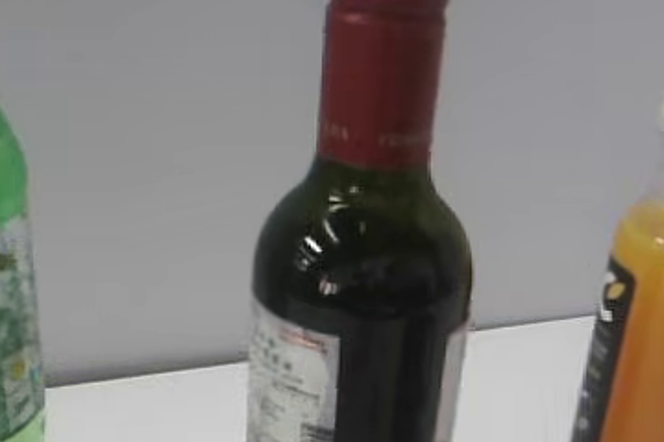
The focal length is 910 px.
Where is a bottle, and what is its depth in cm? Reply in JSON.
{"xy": [363, 257], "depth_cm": 22.1}
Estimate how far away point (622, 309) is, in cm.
31.1
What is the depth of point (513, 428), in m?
0.42
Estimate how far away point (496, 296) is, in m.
0.51
